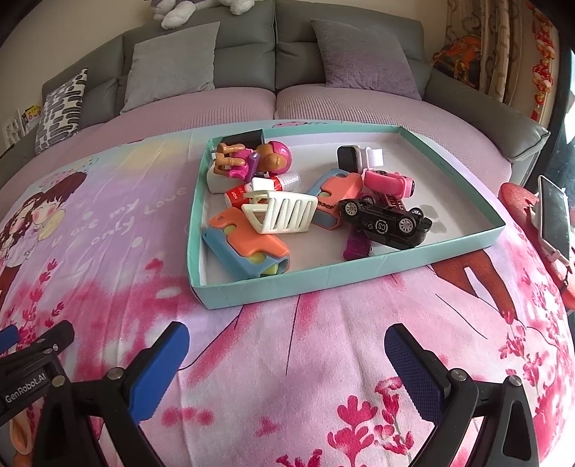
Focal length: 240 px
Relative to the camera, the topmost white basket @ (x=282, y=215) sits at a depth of 0.169 m.
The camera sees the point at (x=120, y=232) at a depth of 0.207 m.
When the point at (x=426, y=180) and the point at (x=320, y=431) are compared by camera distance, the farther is the point at (x=426, y=180).
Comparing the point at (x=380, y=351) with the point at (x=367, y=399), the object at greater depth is the point at (x=380, y=351).
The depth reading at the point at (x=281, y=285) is 0.143 m.
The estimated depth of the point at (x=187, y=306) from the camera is 0.150 m.
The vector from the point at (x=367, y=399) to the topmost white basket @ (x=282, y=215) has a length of 0.134 m.
